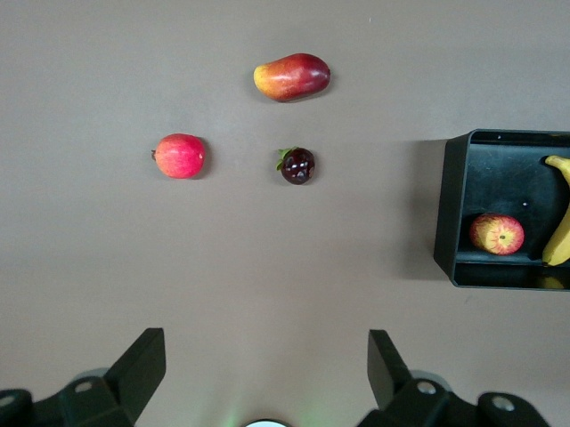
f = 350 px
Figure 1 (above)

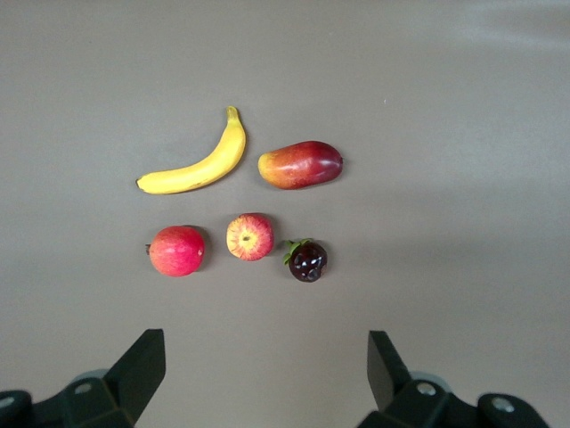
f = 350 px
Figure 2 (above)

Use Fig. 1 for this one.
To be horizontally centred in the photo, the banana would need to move left.
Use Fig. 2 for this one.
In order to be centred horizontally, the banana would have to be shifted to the right.
